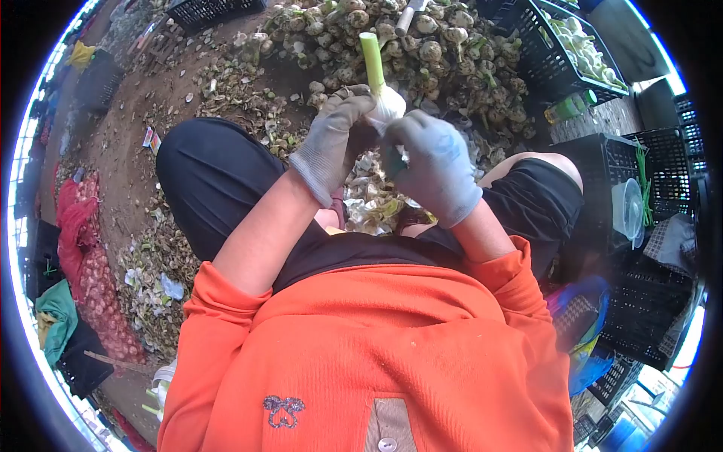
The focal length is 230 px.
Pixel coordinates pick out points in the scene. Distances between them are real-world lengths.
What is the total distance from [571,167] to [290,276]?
1.498 ft

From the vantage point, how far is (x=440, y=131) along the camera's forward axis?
208 mm

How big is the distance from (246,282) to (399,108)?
0.264 m

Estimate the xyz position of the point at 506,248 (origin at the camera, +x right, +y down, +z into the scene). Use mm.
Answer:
(181, 17, 243)

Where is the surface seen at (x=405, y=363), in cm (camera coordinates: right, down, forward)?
(3.2, 8.7, 13.7)

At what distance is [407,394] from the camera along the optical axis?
130 mm

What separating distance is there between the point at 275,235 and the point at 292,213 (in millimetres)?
29

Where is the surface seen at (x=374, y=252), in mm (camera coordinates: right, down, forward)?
(19, 21, 260)

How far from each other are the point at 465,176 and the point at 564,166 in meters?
0.219

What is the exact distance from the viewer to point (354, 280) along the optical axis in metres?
0.222

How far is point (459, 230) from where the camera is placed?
0.248m

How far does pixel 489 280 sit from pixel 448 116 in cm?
54.2

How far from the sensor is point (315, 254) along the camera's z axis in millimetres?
301

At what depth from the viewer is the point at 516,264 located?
0.226 metres

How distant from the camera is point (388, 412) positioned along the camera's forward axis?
12.3 centimetres

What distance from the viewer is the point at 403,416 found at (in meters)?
0.120

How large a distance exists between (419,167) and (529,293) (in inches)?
8.42

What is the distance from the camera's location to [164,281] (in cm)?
69.4
